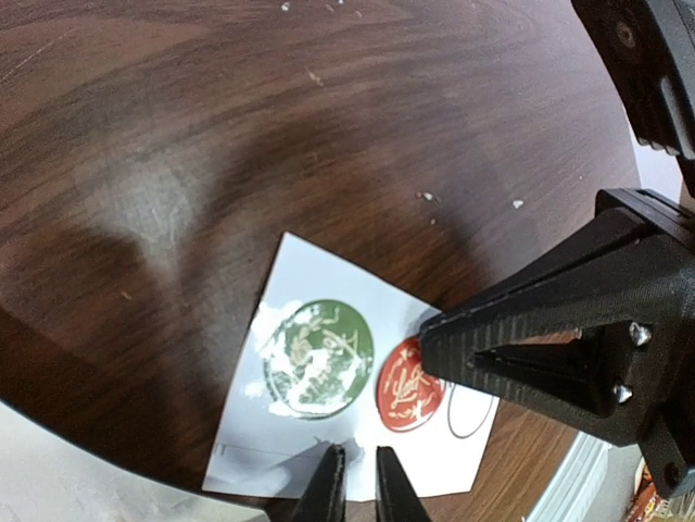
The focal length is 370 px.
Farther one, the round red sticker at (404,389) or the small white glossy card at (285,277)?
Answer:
That's the round red sticker.
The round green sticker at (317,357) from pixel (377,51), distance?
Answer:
~9.7 centimeters
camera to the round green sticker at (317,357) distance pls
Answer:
Maybe 9.3 centimeters.
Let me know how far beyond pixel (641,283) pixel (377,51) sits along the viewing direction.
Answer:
Just about 3.8 centimeters.
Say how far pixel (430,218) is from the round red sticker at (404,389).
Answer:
5.6 centimeters
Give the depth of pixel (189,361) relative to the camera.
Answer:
It's roughly 7.4 centimeters from the lens.
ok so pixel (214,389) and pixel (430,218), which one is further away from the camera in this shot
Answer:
The farther one is pixel (430,218).
